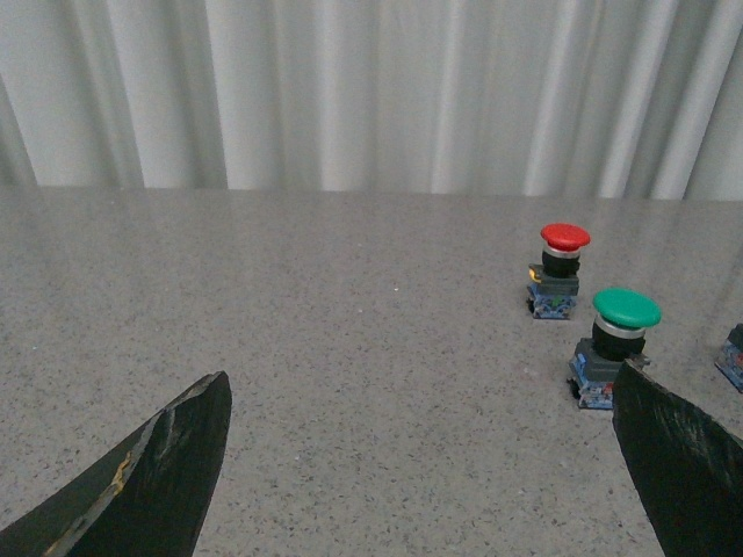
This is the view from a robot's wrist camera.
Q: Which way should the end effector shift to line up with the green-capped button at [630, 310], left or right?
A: That's right.
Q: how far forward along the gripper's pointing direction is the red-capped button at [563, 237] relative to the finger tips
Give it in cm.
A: Roughly 25.3 centimeters ahead of the tips.
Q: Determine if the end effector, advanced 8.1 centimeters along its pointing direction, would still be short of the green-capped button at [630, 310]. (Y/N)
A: Y.
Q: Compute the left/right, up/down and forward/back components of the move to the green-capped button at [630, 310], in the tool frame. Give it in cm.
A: The gripper should go 14.9 centimeters right, 8.7 centimeters down and 15.7 centimeters forward.
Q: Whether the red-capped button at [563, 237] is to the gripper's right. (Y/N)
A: Y.
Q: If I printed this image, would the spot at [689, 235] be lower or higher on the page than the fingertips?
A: In the image, the spot at [689, 235] appears higher than the fingertips.
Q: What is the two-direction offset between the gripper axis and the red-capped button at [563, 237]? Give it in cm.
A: The sideways and vertical offset from the gripper's axis to the red-capped button at [563, 237] is 14.1 centimeters right and 8.1 centimeters down.
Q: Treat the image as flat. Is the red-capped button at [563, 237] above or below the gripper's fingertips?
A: The red-capped button at [563, 237] appears above the gripper's fingertips in the image.
